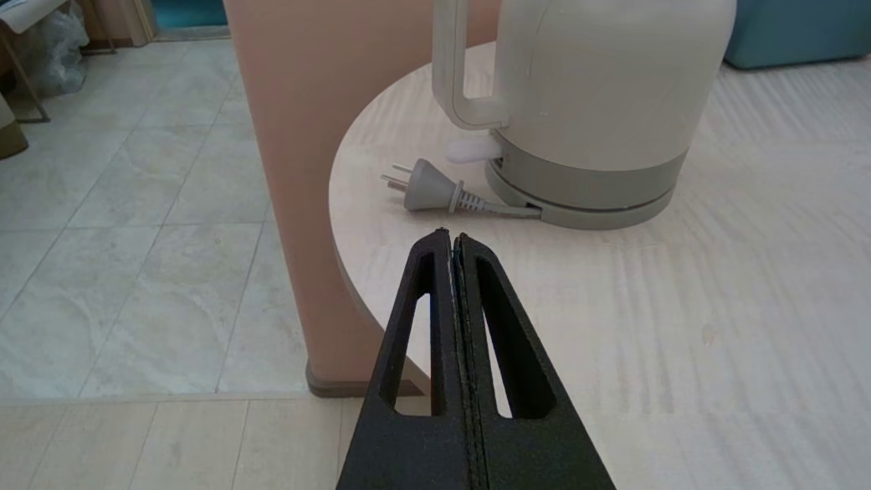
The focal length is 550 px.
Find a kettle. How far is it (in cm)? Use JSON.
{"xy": [612, 32], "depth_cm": 30.7}
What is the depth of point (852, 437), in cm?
26.7
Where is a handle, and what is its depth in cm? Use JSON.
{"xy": [479, 113], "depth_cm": 36.6}
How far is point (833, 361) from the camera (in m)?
0.302
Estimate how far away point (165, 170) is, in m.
1.866
